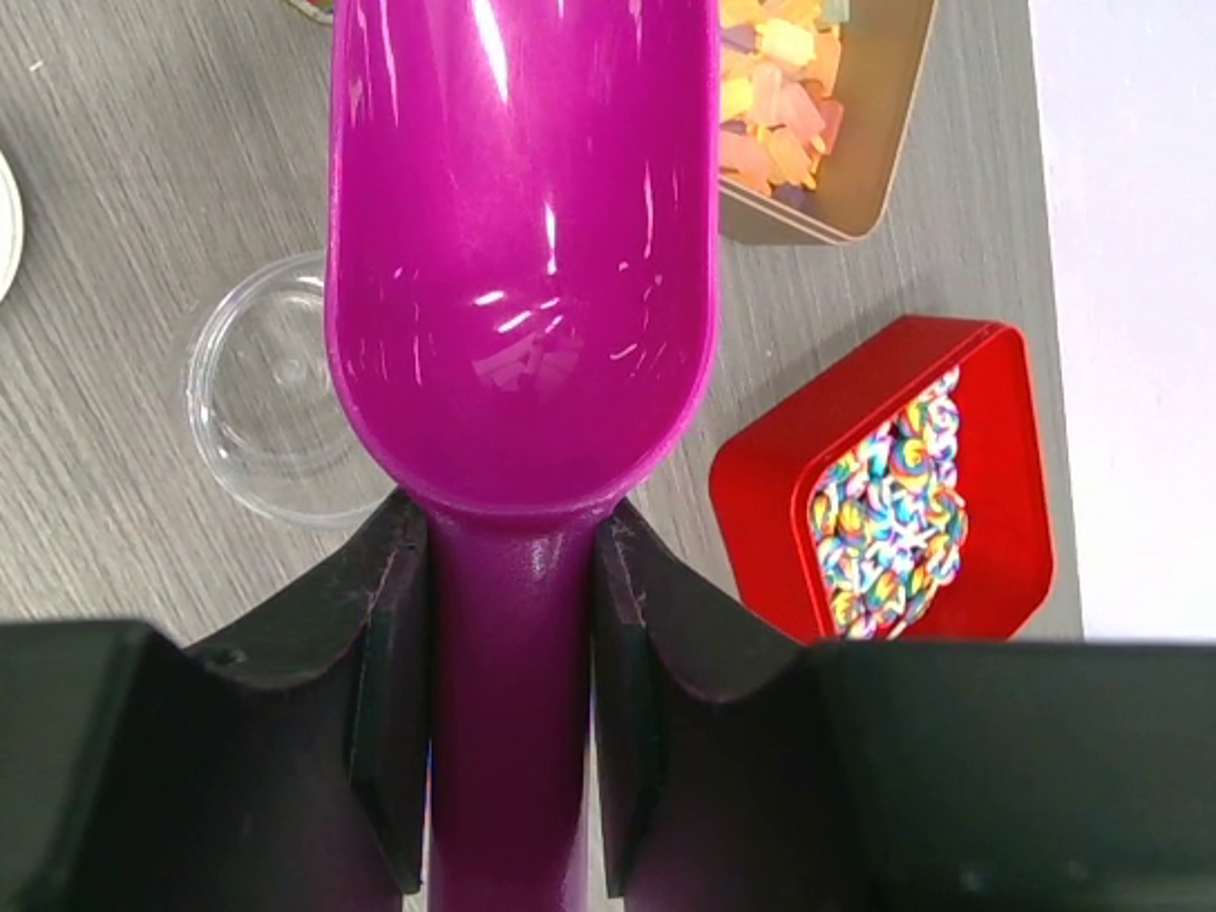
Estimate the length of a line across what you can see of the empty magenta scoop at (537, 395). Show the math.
Real size ≈ 4.8 cm
Edges: (338, 395), (700, 395)
Size in the image = 700 − 338 = 362 px
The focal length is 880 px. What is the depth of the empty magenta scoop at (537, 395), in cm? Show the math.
Distance from the camera = focal length × real size / size in the image = 880 × 4.8 / 362 = 11.7 cm
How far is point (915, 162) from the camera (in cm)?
47.8
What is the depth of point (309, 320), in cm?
30.8
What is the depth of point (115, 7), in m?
0.262
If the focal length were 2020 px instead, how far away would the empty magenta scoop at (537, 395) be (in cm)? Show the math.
Distance from the camera = focal length × real size / size in the image = 2020 × 4.8 / 362 = 26.8 cm
